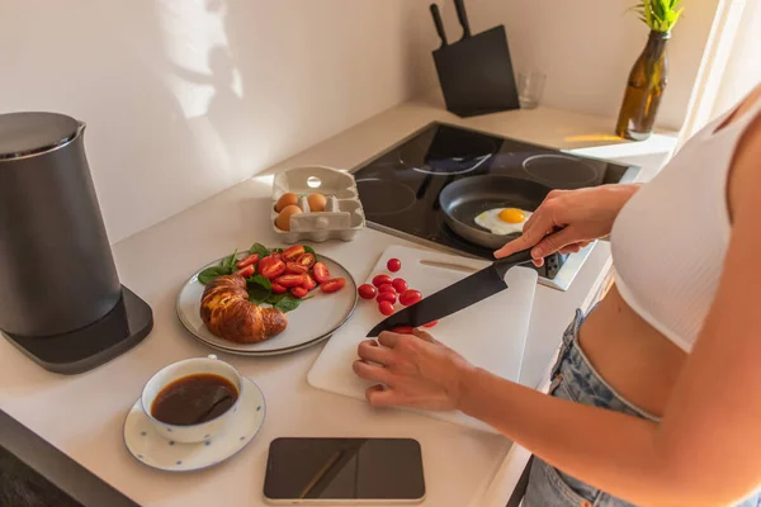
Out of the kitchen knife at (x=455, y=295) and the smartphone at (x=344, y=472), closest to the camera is the smartphone.
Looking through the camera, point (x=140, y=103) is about 125.6 cm away.
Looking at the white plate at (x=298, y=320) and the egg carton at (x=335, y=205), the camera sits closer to the white plate.
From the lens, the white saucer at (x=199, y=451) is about 96.9 cm away.
